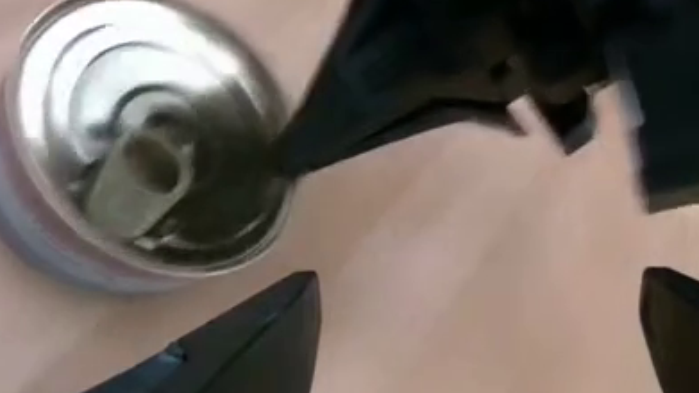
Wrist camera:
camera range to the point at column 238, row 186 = 7.6 inches
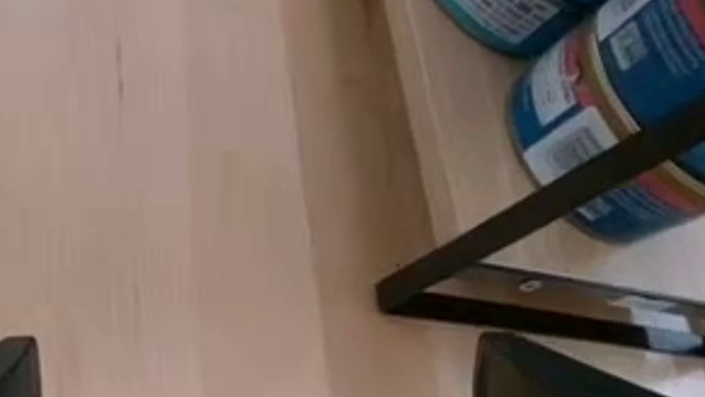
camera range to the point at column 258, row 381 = 9.8 inches
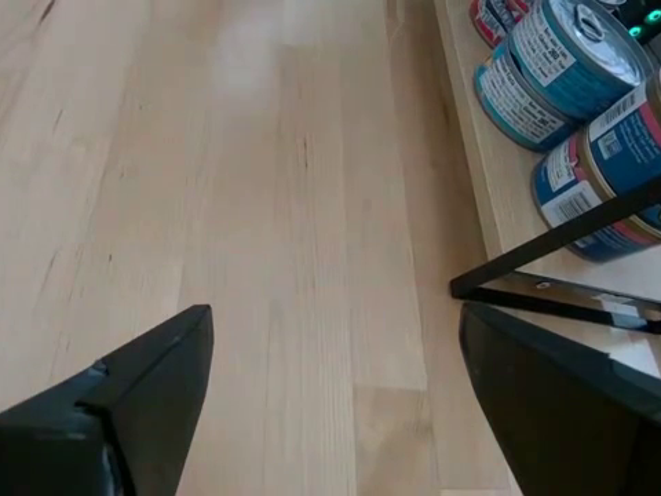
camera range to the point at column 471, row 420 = 10.1 inches
